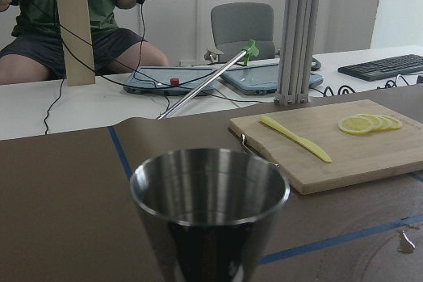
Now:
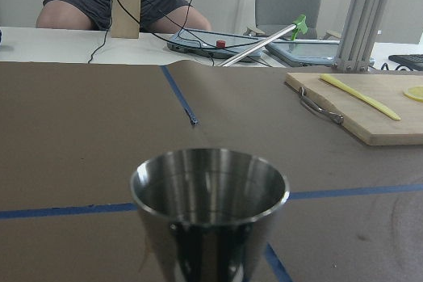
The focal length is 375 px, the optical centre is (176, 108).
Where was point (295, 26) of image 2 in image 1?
[246, 52]
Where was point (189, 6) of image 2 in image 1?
[142, 41]
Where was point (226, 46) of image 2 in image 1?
[180, 83]
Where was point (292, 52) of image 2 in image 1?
[245, 79]
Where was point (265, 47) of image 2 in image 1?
[220, 76]
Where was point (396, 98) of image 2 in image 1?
[330, 135]
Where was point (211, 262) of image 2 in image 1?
moved
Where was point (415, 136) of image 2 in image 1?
[344, 178]
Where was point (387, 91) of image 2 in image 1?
[322, 127]
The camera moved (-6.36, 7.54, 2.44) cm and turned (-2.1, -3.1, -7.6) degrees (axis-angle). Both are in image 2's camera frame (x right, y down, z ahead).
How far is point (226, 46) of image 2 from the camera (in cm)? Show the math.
Same point in image 1: (180, 83)
Lens distortion: small
Corrected for the turn = (180, 83) rotated by (2.1, 3.1, 7.6) degrees = (205, 71)
Shift in y = 71 - 46 = 25 px
Pixels from centre = 71 - 108 = -37 px
Depth = (focal length * move down - pixels from centre * move ahead) / shift = (375 * 7.54 - (-37) * 2.44) / 25 = (2827.5 - (-90.28)) / 25 = 2917.78 / 25 = 116.7 cm
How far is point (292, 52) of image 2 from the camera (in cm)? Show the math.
Same point in image 1: (245, 79)
Lens distortion: small
Corrected for the turn = (245, 79) rotated by (2.1, 3.1, 7.6) degrees = (271, 76)
Shift in y = 76 - 52 = 24 px
Pixels from centre = 76 - 108 = -32 px
Depth = (focal length * move down - pixels from centre * move ahead) / shift = (375 * 7.54 - (-32) * 2.44) / 24 = (2827.5 - (-78.08)) / 24 = 2905.58 / 24 = 121.1 cm
